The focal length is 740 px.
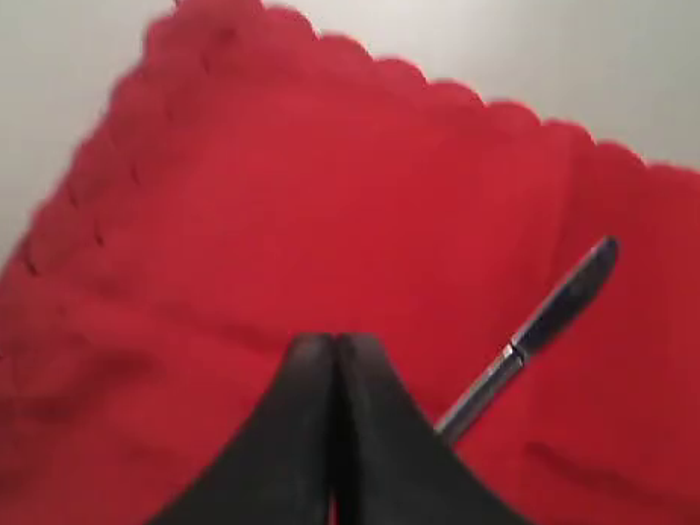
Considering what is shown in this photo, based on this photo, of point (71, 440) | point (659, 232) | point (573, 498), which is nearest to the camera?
point (71, 440)

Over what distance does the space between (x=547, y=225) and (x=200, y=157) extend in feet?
0.63

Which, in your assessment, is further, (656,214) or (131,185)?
(656,214)

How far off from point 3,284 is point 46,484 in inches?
3.30

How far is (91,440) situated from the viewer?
0.32 m

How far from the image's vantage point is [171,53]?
380 millimetres

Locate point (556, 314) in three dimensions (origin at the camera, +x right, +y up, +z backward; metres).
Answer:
(0.108, -0.027, -0.398)

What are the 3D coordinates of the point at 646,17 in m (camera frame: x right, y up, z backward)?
(0.203, 0.168, -0.505)

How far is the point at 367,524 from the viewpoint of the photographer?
72 mm

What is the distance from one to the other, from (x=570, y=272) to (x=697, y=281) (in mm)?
77

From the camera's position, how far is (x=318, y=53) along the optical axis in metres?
0.42

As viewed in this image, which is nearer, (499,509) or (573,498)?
(499,509)

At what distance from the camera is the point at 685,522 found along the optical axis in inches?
14.71

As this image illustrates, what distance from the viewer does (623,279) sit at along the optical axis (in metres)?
0.42

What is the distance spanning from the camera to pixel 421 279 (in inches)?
15.16

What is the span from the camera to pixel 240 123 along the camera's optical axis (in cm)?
38.7

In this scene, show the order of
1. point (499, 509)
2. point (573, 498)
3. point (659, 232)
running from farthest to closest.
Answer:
point (659, 232), point (573, 498), point (499, 509)

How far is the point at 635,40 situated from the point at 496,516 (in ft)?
1.60

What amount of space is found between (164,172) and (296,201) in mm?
68

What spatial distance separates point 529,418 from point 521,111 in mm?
180

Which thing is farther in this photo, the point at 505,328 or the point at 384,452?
the point at 505,328

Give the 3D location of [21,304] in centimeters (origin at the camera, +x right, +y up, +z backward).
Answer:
(-14.0, -1.7, -31.9)

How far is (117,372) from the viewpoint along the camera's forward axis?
0.33 meters
